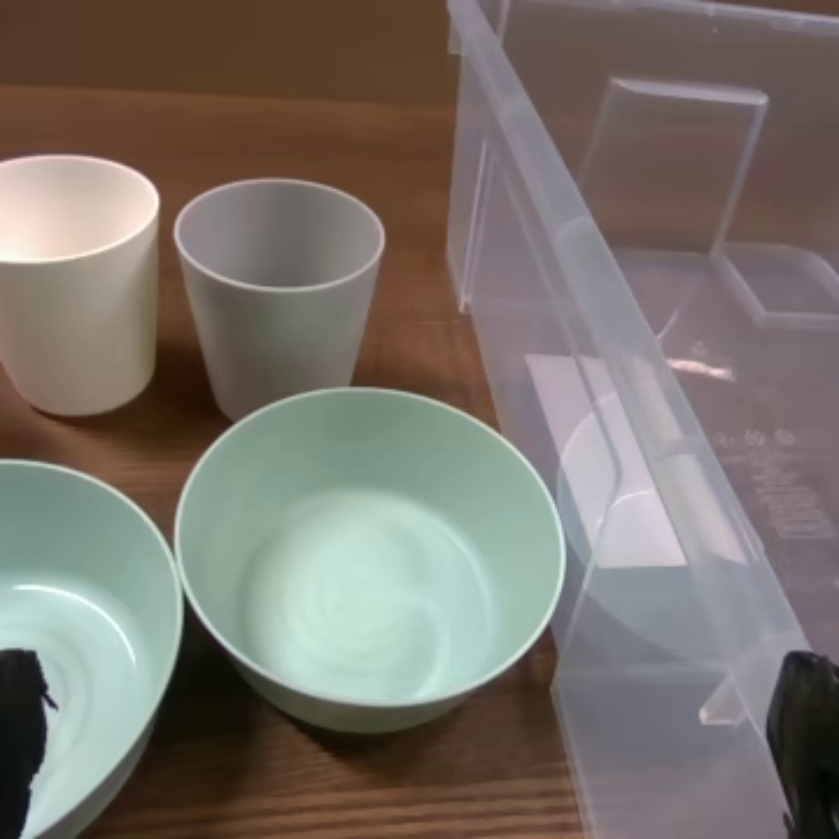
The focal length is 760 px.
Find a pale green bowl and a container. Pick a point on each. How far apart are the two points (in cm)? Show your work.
Pale green bowl: at (371, 548), depth ~ 28.0 cm
Container: at (744, 173), depth ~ 43.1 cm
Difference in the image plane ~ 27.9 cm
Depth difference = 43.1 - 28.0 = 15.1 cm
Total distance = sqrt(difference in the image plane**2 + depth difference**2) = sqrt(27.9**2 + 15.1**2) = 31.7 cm
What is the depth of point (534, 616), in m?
0.230
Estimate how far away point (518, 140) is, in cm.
24.1
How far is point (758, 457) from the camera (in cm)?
34.0
